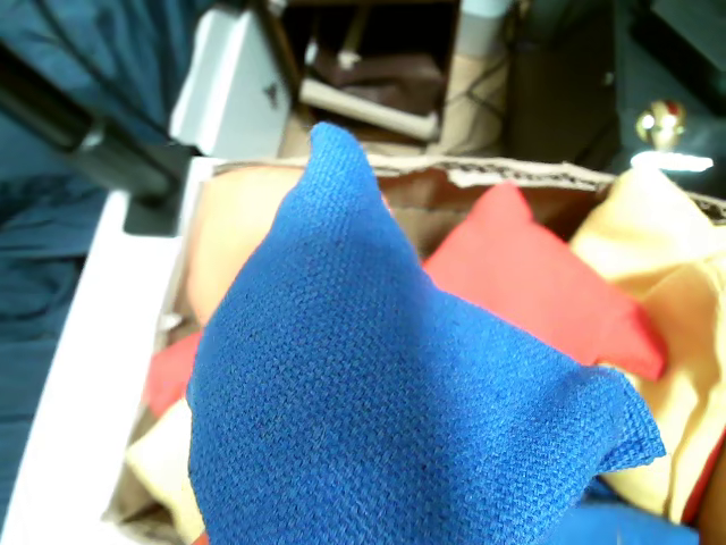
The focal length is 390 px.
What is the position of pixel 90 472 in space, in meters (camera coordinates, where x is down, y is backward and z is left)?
(0.110, -0.223, 0.153)

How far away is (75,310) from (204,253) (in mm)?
161

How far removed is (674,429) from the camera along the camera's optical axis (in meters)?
0.10

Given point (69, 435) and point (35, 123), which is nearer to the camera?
point (35, 123)

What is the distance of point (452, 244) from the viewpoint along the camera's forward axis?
0.12 m

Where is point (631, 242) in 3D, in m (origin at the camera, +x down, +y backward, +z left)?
(-0.011, -0.114, -0.079)

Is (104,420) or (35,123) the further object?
(104,420)

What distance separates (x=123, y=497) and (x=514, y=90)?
600mm

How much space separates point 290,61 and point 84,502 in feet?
1.77

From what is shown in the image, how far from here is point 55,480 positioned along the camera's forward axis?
22.2 centimetres

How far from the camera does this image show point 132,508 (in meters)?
0.14

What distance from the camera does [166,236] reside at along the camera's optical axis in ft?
0.76

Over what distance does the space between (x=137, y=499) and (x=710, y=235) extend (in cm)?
19.7

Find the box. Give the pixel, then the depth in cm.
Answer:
[509,177], 12.8 cm

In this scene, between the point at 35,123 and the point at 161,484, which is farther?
the point at 35,123

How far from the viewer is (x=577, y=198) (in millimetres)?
130

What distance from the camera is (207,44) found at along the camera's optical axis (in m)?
0.49

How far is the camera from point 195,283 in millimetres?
135
